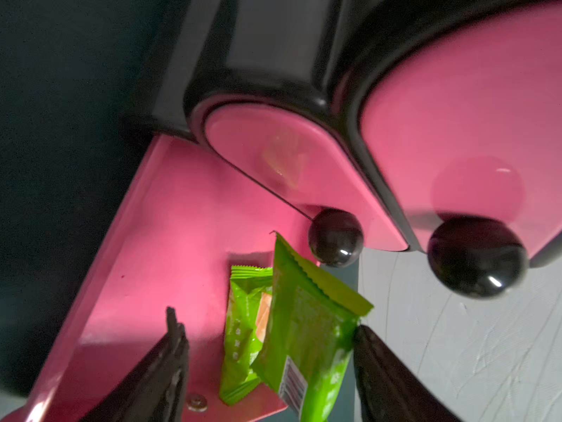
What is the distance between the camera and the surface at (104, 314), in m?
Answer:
0.119
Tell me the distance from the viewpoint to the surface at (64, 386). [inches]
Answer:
4.3
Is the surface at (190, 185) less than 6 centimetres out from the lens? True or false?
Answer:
false
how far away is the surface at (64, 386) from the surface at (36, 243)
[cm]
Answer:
6.4
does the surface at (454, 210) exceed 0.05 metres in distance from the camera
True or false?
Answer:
true
